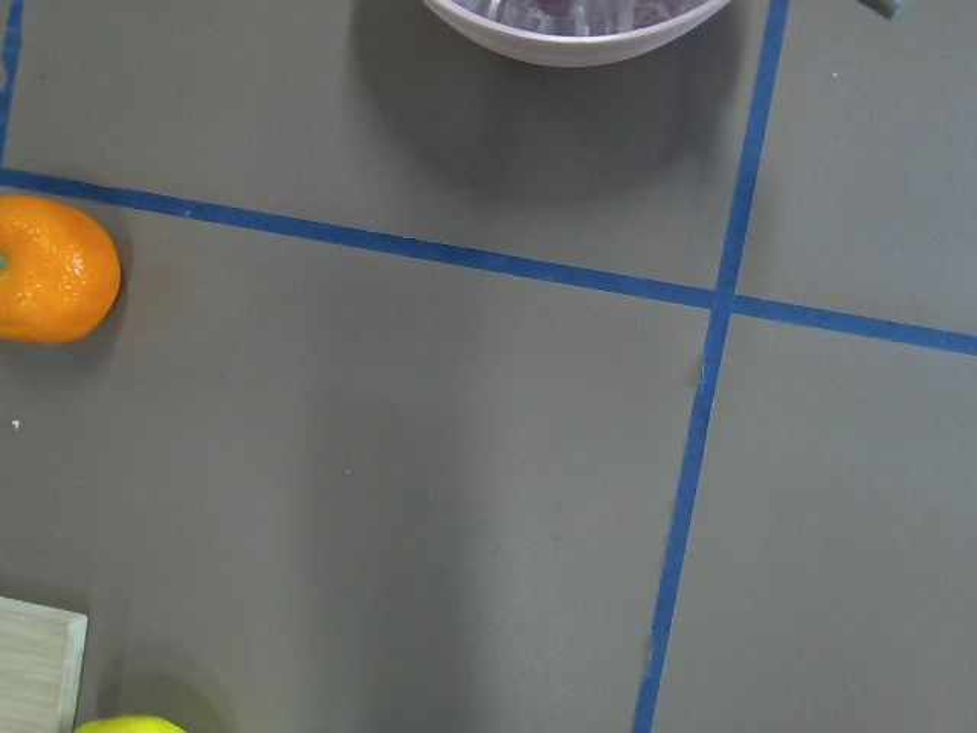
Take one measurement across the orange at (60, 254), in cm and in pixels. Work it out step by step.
Physical size ≈ 6.8 cm
Edge pixels: (60, 203), (60, 341)
Size in pixels = 341 - 203 = 138 px
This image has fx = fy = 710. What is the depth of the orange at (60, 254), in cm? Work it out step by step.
Distance = focal length · physical size / size in pixels = 710 · 6.8 / 138 = 35.0 cm
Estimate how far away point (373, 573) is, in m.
0.380
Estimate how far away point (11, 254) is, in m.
0.330
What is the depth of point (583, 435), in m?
0.374
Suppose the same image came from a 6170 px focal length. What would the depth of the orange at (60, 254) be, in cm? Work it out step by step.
Distance = focal length · physical size / size in pixels = 6170 · 6.8 / 138 = 304.0 cm
